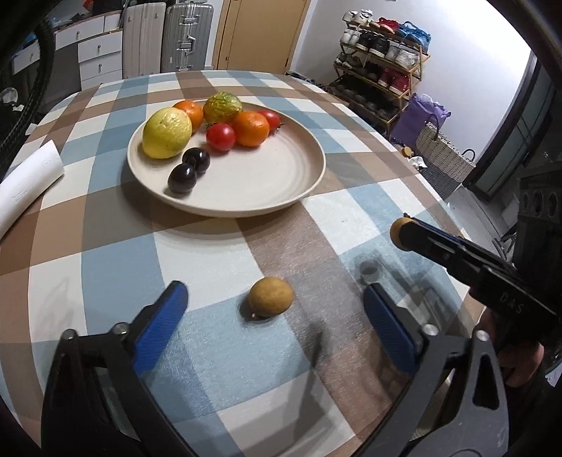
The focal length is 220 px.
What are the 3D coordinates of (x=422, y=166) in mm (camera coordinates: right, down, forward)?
(765, -283, 908)

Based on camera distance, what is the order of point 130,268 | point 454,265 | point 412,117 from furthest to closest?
1. point 412,117
2. point 130,268
3. point 454,265

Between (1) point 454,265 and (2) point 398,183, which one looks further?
(2) point 398,183

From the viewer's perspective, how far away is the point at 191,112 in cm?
24.1

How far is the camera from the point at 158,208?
189mm

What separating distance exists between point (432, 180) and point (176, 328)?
142.5 cm

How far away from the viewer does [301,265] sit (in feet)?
0.626

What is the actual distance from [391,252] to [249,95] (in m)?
0.417

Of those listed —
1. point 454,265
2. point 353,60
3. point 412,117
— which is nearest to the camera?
point 454,265

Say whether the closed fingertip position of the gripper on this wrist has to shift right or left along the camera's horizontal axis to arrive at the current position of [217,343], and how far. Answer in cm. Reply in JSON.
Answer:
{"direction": "left", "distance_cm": 4.1}

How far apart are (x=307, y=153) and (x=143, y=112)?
0.294 meters

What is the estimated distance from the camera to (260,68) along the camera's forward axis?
2275 mm

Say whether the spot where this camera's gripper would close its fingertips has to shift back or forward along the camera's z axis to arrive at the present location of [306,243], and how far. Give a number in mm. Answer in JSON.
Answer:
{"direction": "forward", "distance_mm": 77}

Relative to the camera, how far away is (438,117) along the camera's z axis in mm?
1067

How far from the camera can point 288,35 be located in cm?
196.1

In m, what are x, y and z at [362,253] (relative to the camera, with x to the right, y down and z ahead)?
(0.093, 0.035, 0.216)

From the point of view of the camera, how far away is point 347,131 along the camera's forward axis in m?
0.413

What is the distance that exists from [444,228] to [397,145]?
768mm

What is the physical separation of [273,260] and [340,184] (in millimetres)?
156

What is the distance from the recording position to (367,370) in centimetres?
13.9

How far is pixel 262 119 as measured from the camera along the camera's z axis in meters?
0.255

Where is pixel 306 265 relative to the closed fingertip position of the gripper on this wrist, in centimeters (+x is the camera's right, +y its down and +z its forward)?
(2.8, 0.5, 6.1)

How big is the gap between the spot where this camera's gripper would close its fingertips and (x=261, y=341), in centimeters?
5.5

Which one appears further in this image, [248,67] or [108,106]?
[248,67]

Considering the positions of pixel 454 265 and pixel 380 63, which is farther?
pixel 380 63

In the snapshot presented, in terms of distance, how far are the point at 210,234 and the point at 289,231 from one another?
0.247 feet

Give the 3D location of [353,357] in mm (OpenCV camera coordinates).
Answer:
(65, 113, 145)
